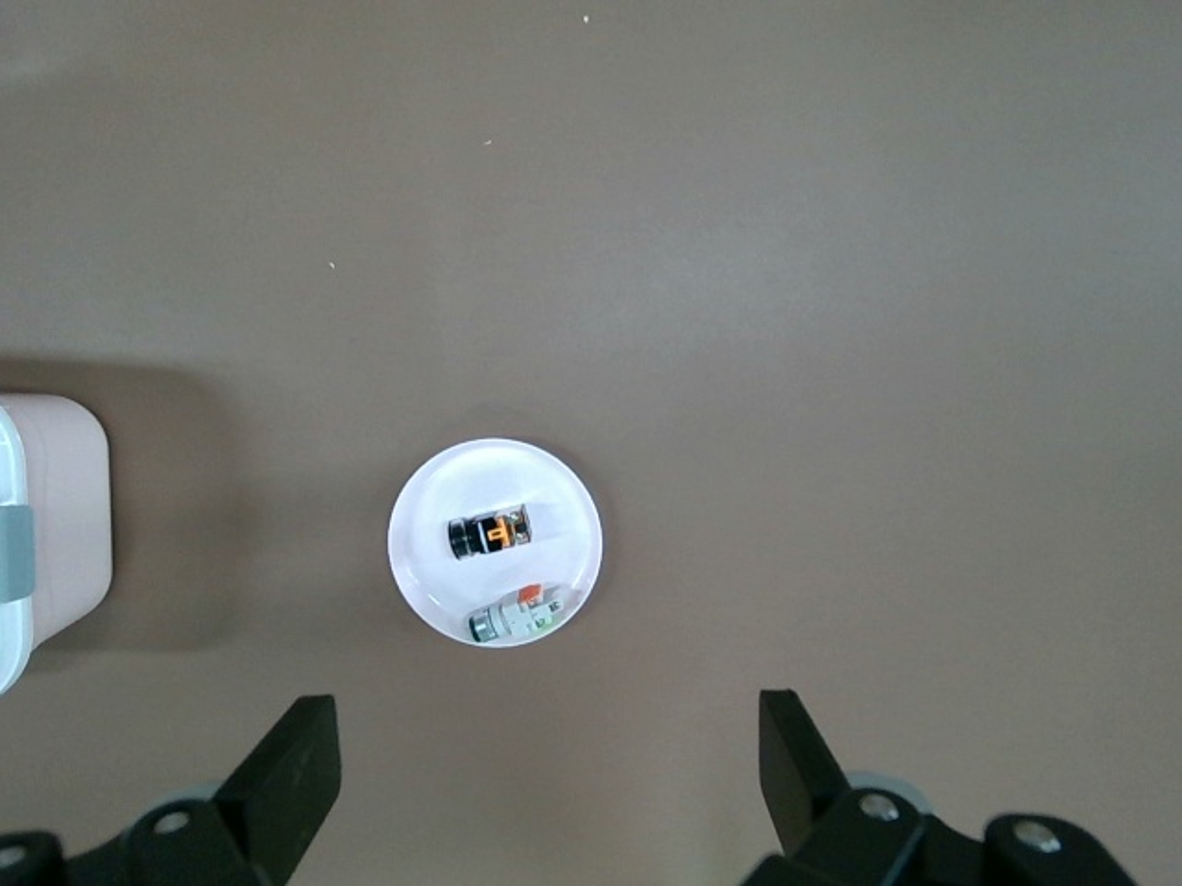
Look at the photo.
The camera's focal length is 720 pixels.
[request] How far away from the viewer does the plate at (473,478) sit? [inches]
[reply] 24.5 in
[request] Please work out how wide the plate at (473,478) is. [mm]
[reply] 184 mm
